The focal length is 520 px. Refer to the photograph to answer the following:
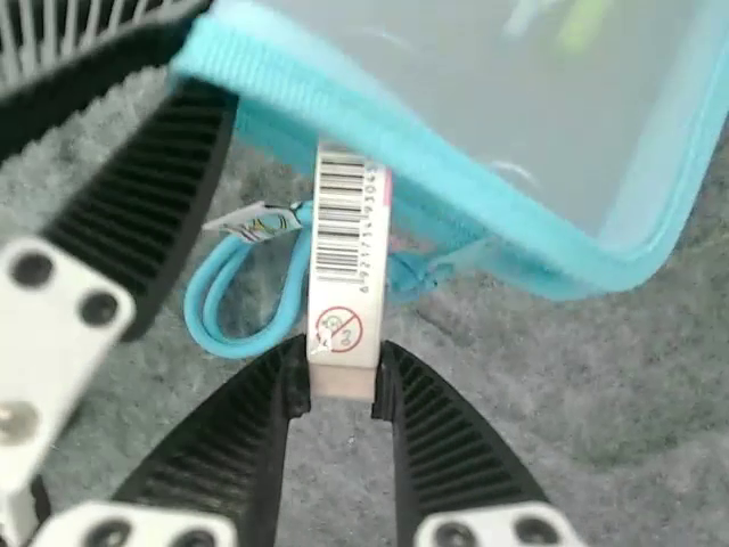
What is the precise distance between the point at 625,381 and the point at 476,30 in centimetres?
16.5

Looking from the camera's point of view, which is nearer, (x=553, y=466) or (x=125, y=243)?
(x=125, y=243)

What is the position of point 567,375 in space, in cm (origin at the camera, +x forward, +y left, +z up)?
(23.5, -9.5, -4.9)

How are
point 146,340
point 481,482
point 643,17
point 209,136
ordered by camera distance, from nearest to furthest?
1. point 481,482
2. point 209,136
3. point 643,17
4. point 146,340

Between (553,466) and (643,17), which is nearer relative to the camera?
(643,17)

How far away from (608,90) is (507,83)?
3.9 cm

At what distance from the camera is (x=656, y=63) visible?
0.199 meters

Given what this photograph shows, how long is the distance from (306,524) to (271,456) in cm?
19.3

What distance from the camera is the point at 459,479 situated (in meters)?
0.087

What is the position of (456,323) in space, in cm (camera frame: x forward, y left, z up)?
(23.0, -4.3, -2.4)

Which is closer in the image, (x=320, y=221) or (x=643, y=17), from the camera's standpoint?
(x=320, y=221)

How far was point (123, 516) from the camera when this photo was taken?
0.072 meters

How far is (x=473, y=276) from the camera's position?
0.223 metres

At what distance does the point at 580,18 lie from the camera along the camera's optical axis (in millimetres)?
196

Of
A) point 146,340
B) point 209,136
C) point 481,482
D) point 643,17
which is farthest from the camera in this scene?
point 146,340

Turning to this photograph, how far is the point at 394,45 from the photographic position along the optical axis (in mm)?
198

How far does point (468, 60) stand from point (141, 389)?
0.660 feet

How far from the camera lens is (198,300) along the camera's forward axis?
0.735ft

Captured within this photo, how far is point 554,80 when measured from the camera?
0.201m

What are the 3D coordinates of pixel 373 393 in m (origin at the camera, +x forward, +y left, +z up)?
(0.126, -0.003, -0.031)

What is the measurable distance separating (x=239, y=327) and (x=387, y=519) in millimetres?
122

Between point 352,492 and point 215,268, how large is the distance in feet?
0.422

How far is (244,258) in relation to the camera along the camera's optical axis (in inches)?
8.76
